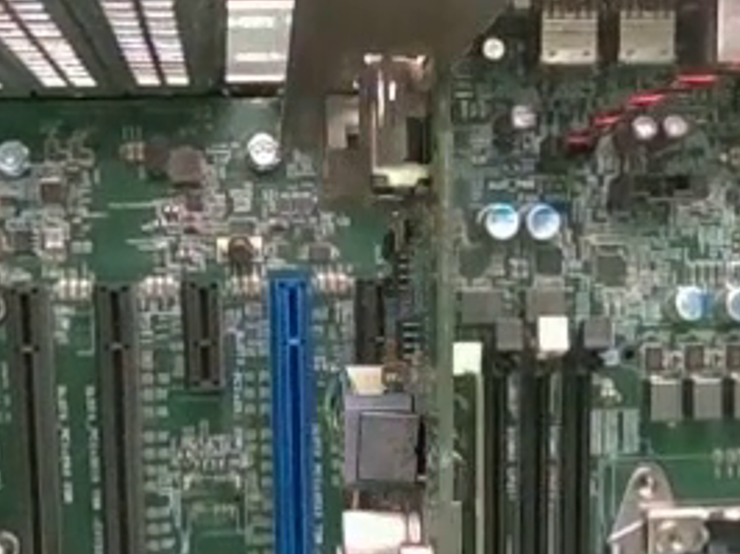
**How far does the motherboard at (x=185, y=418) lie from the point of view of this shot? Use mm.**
258 mm

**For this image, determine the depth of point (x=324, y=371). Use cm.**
26.1 cm

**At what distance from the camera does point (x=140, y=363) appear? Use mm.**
257 mm

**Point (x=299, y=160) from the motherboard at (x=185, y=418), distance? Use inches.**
2.6 in

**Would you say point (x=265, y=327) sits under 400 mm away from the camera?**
Yes

